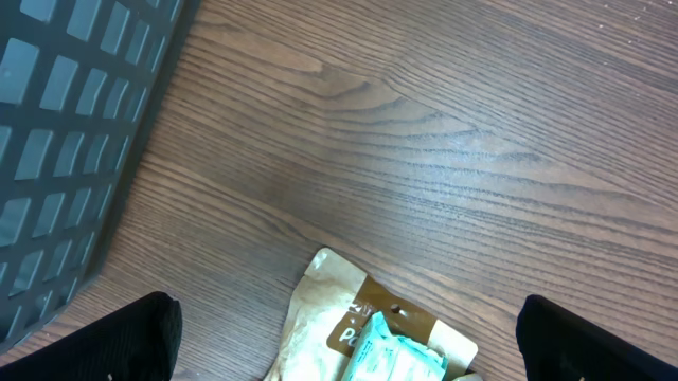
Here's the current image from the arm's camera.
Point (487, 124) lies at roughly 27.2 centimeters from the camera.
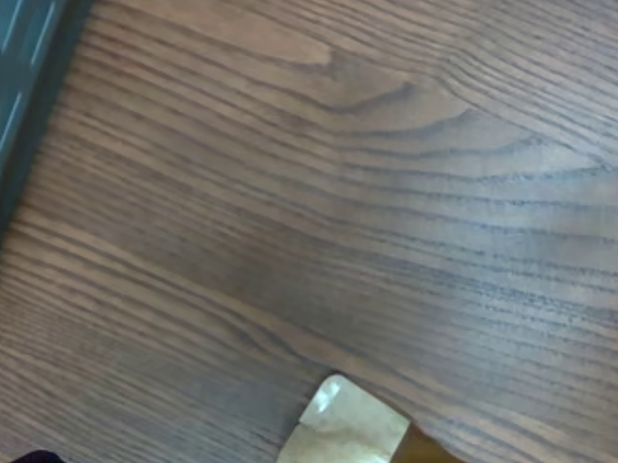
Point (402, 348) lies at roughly 27.5 centimeters from the camera.
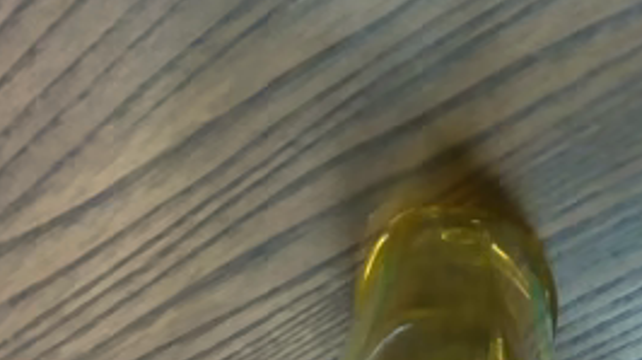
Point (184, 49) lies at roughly 18.4 centimeters from the camera.
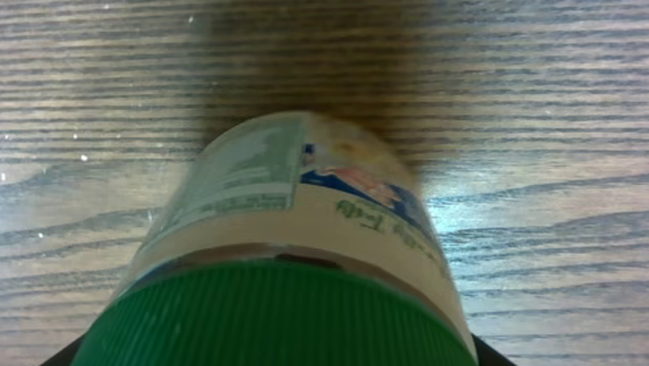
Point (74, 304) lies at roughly 15.5 centimeters from the camera.
